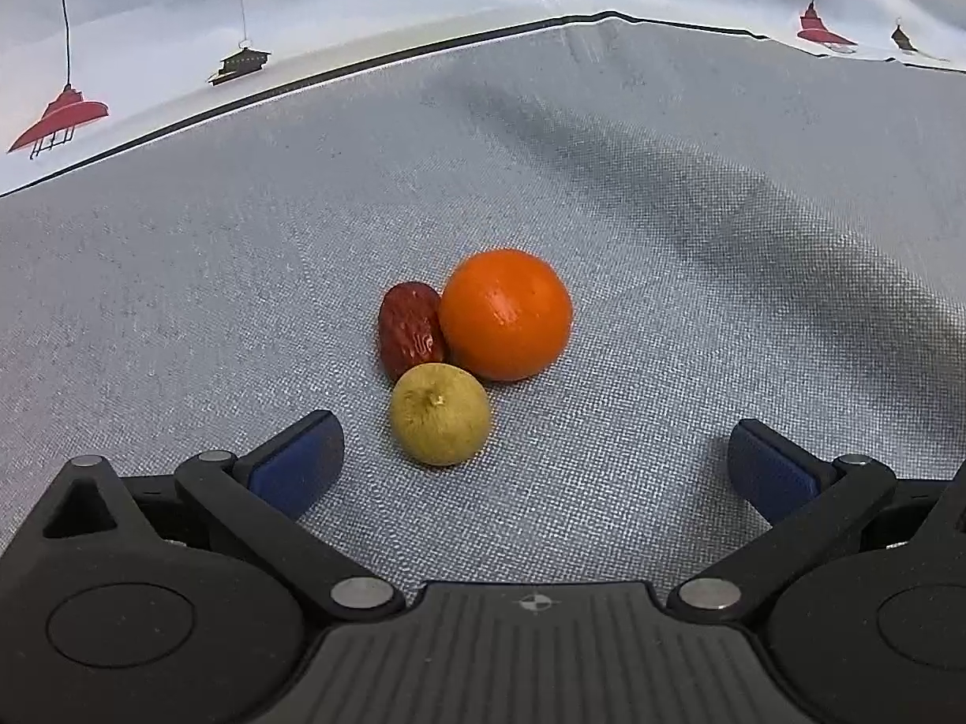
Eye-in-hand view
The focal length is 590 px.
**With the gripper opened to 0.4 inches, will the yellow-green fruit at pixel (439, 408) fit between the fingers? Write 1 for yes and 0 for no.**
0

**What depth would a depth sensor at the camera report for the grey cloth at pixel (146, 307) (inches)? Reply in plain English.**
6.6 inches.

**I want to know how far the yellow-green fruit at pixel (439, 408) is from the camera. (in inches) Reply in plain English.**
Around 5.2 inches.

